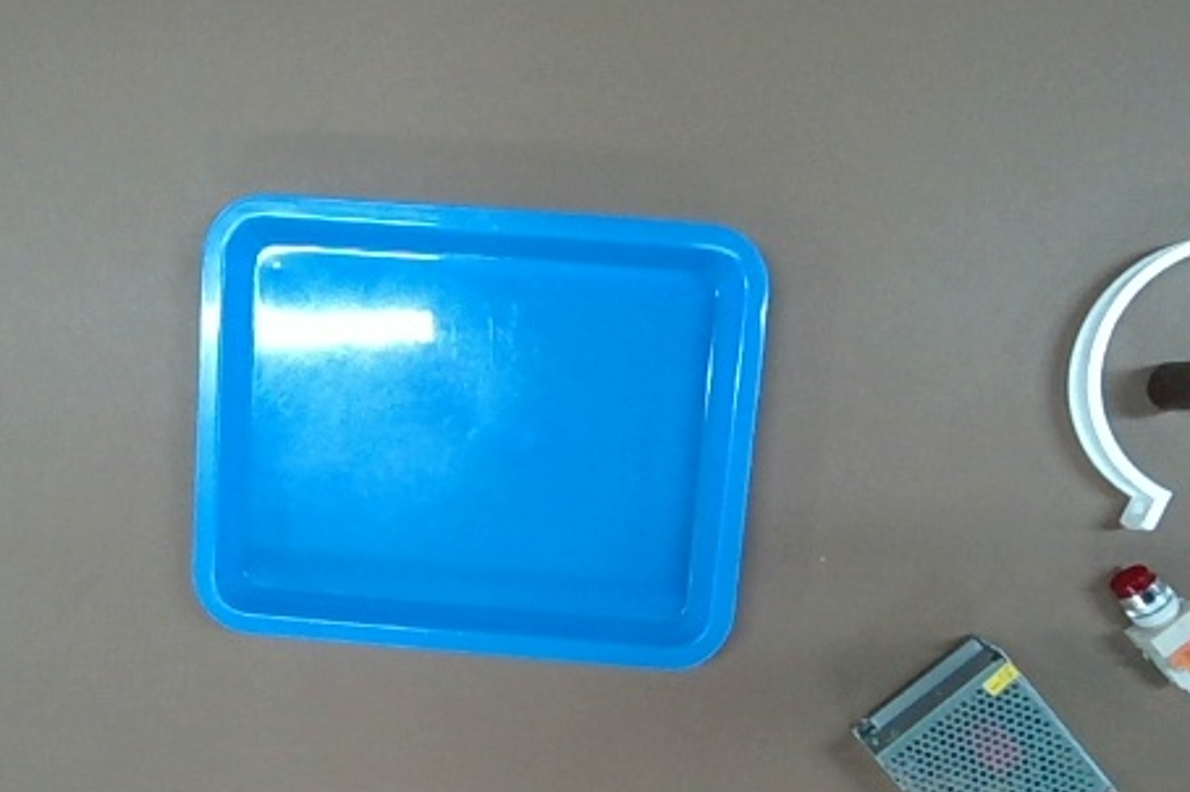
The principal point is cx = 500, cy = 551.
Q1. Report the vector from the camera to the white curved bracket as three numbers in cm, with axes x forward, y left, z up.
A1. (59.8, -34.8, 9.8)

